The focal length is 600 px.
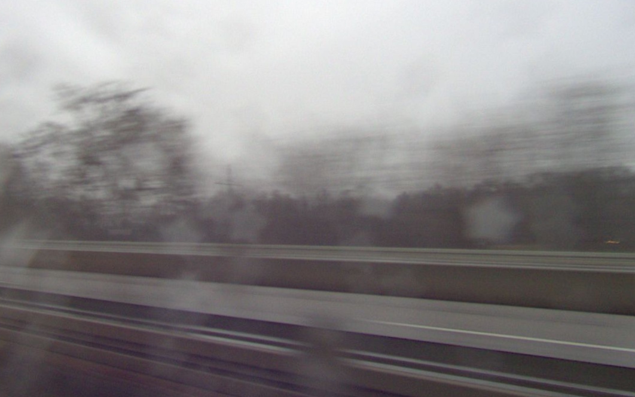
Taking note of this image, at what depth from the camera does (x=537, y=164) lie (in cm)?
2017

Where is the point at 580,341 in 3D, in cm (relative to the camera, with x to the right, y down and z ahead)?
(113, 61, 281)

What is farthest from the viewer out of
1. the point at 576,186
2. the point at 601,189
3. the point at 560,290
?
the point at 576,186

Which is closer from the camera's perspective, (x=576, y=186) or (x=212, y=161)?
(x=576, y=186)

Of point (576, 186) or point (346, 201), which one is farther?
point (346, 201)

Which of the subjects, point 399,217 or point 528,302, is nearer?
point 528,302

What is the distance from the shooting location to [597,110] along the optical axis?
20428 millimetres

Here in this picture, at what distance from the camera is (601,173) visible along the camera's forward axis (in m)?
19.1

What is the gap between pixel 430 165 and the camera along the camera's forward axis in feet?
73.7

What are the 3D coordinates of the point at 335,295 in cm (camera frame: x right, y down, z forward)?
(9, 52, 332)

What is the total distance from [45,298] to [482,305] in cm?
1269

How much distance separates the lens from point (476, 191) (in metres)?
22.0

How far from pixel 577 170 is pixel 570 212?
4.90ft

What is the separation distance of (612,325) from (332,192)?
20991 mm

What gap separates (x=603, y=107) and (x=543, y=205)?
12.0 ft

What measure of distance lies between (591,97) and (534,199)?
132 inches

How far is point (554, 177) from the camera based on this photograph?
19.6 metres

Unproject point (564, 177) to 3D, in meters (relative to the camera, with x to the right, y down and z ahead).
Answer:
(7.29, -0.59, 19.47)

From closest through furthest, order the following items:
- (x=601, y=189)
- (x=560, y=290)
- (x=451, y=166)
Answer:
(x=560, y=290)
(x=601, y=189)
(x=451, y=166)

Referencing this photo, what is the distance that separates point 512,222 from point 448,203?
304cm

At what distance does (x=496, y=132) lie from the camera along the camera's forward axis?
22.5 meters

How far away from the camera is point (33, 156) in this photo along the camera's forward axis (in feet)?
104

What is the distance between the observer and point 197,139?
3092 cm
